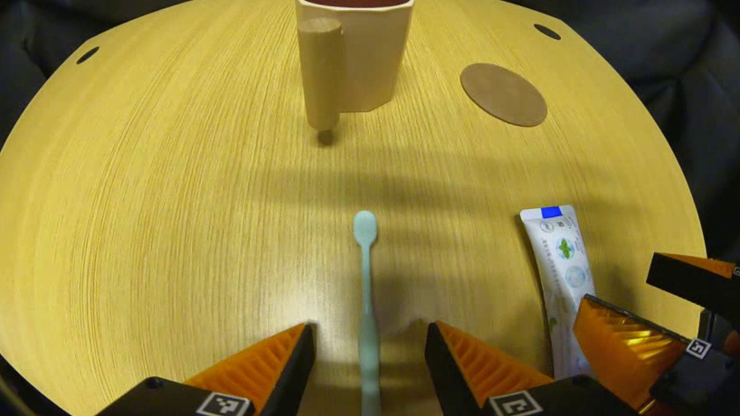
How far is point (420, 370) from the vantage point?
132 mm

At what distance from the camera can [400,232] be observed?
16.6 cm

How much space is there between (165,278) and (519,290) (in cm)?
21.8

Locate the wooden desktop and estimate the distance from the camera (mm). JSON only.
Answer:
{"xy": [158, 200], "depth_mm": 159}

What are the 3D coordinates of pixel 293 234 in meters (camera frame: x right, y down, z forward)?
(-0.043, 0.017, 0.160)

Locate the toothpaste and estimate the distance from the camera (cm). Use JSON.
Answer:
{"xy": [562, 273], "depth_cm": 14.0}

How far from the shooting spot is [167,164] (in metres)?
0.171

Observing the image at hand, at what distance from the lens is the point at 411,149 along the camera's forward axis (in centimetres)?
19.2

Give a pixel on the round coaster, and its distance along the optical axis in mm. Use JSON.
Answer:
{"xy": [505, 94], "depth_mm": 230}

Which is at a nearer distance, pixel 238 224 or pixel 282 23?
pixel 238 224

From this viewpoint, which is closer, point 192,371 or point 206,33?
point 192,371

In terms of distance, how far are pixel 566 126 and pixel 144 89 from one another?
1.390 ft

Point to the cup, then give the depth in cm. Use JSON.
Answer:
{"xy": [357, 42], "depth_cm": 14.0}

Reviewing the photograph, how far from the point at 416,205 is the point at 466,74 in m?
0.165

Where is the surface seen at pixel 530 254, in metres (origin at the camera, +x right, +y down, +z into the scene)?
(0.105, 0.034, 0.166)

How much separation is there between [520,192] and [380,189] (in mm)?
101

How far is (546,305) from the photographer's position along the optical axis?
0.489 feet

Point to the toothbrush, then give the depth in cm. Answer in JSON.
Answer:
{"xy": [366, 327], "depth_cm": 13.9}

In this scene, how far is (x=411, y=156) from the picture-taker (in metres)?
0.189

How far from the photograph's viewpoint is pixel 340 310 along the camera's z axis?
0.144m

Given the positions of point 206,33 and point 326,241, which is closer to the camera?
point 326,241

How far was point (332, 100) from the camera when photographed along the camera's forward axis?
145 mm
